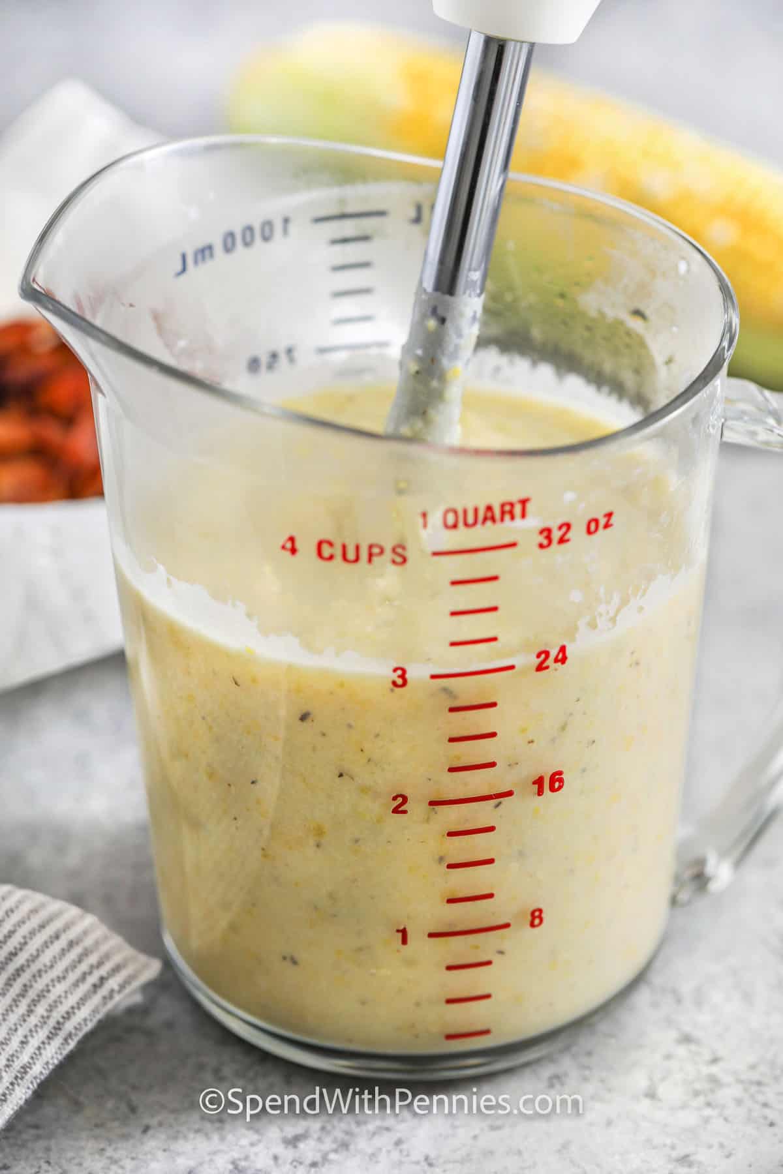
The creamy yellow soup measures 12.0 centimetres across.
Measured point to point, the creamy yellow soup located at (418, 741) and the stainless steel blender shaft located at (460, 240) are 10.5 centimetres apart.
